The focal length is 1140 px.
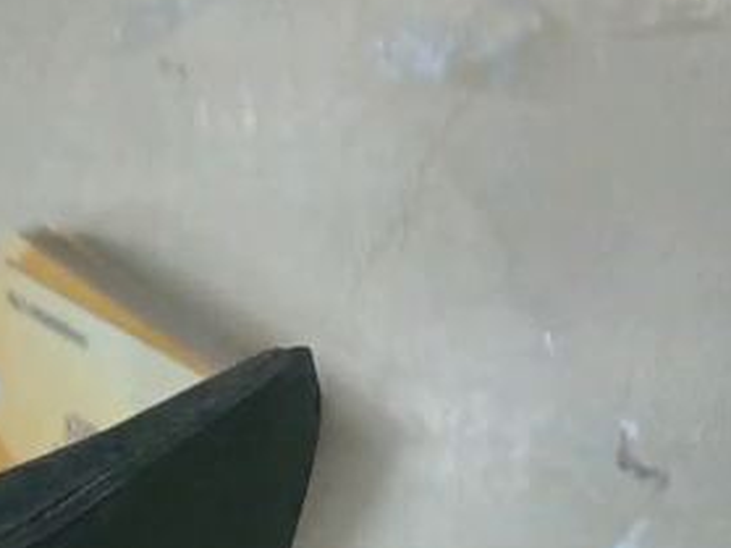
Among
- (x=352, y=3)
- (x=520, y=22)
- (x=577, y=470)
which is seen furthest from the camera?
(x=352, y=3)

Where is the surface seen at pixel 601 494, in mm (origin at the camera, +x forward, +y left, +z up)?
(254, -52, -49)

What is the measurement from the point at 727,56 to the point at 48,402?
6.82 inches

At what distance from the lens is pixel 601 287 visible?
26.0 cm

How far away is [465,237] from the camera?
10.89 inches

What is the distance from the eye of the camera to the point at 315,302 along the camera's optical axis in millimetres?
291

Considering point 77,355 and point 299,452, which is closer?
point 299,452

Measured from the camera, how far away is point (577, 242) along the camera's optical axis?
0.264 meters

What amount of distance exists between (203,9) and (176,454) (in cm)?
22.6

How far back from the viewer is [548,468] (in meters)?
0.260

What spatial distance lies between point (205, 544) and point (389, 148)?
17.9 centimetres

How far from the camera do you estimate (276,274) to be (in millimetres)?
297

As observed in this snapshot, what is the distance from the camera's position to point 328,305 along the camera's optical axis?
29.0 cm

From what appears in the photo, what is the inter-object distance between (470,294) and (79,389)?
0.089 metres

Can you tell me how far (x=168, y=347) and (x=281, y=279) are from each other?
3.6 cm

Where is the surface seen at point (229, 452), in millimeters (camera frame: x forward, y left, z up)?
(126, 13, -18)

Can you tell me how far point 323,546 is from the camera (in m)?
0.281

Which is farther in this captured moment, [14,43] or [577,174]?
[14,43]

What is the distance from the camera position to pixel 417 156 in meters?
0.285

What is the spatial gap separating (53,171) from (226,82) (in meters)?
0.054

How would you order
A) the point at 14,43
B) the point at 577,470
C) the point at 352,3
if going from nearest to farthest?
the point at 577,470 → the point at 352,3 → the point at 14,43

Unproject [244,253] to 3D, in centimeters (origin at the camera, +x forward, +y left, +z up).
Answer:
(30.2, 2.9, 0.6)
